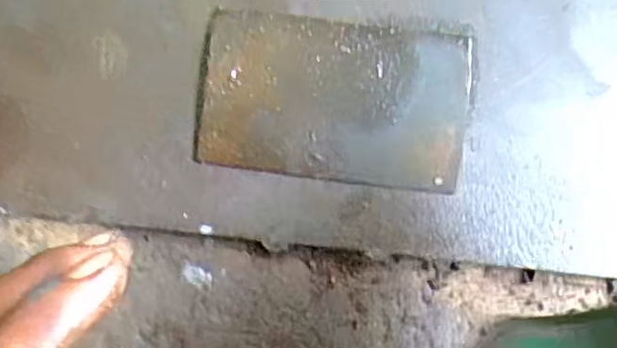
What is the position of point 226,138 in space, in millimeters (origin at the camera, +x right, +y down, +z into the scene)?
(-36, -15, 296)

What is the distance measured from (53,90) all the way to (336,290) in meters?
0.158

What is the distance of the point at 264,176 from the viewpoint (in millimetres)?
297

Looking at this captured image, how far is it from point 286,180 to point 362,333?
0.260 feet

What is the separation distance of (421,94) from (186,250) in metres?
0.128

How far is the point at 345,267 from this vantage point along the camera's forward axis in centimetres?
30.9

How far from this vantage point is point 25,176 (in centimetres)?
30.2

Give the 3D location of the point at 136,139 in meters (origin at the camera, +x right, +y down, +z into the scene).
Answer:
(-0.077, -0.015, 0.303)

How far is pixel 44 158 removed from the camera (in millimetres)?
302

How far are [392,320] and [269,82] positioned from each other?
0.122 metres

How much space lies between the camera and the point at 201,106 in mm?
297

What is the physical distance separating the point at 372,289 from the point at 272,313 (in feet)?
0.156

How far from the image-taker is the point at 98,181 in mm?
302

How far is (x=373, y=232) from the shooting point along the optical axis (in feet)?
0.971

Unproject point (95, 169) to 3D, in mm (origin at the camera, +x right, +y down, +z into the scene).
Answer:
(-96, -2, 303)

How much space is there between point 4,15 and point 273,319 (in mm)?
183

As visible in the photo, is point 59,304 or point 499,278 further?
point 499,278

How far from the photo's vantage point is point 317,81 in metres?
0.292

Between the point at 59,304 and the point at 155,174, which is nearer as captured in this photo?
the point at 59,304

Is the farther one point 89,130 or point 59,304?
point 89,130

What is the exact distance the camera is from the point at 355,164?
0.295 metres
